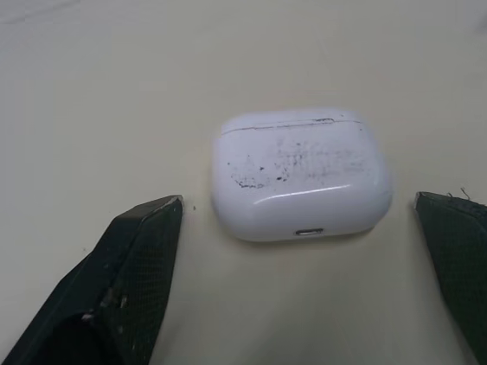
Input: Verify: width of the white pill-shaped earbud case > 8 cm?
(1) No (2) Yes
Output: 1
